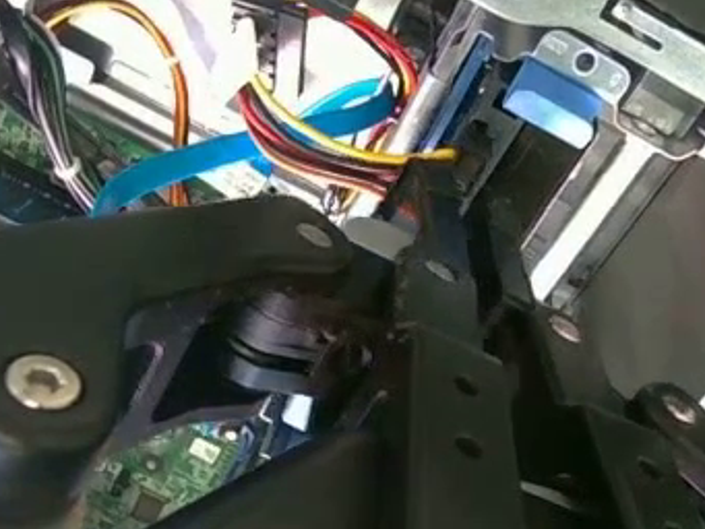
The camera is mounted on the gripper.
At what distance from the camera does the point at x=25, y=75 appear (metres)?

0.240 metres

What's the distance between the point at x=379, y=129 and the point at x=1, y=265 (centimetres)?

14.9 centimetres

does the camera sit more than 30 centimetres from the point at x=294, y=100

No

